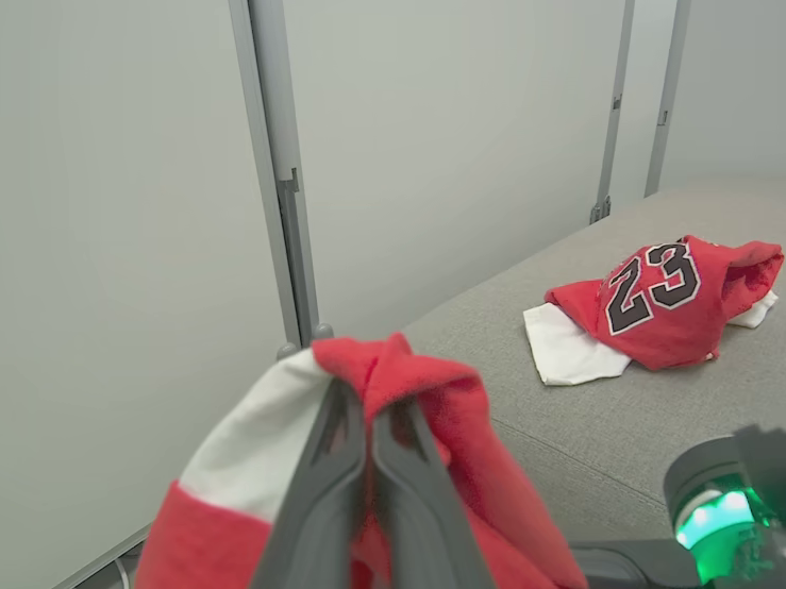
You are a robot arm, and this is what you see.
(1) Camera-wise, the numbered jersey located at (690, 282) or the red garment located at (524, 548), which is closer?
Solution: red garment
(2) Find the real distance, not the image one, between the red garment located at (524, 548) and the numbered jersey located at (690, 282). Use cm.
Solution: 42.6
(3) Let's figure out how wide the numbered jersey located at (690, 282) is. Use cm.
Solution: 11.6
